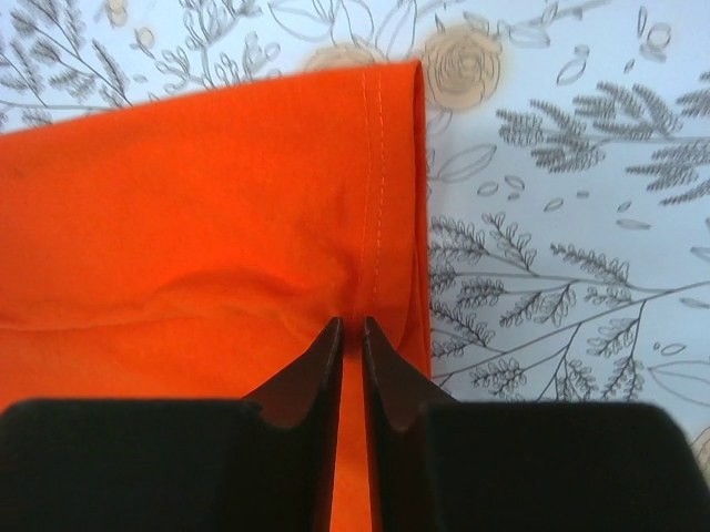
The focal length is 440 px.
**how much left or right till im lined up with the orange cloth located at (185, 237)
[A] 6.9 cm to the left
[B] 6.9 cm to the right**
A

